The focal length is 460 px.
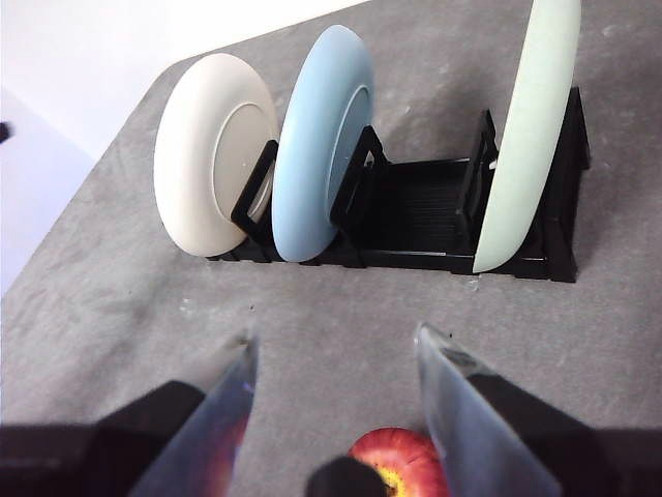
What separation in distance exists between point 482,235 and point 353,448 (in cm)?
15.5

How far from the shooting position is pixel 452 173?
438 millimetres

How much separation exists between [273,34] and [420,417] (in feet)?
2.360

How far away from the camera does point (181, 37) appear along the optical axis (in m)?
0.922

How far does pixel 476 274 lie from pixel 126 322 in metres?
0.424

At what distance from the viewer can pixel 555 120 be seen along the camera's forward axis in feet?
0.770

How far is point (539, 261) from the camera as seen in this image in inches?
13.32

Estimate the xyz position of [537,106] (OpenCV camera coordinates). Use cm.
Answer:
(9.5, -6.7, 22.4)

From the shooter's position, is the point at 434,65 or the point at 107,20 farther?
the point at 107,20

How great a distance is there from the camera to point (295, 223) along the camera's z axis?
0.341 metres

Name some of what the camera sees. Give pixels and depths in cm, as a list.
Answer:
- rack [414, 223]: 43.5 cm
- apple [392, 460]: 27.0 cm

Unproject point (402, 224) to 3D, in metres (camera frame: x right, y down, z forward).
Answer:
(0.060, -0.022, 0.441)

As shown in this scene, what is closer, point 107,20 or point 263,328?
point 263,328

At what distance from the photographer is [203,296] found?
0.530m

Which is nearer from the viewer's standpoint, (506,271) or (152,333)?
(506,271)

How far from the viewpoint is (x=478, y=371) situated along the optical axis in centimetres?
10.2

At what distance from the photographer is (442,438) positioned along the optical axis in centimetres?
10.6

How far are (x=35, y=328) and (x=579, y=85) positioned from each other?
0.746 metres
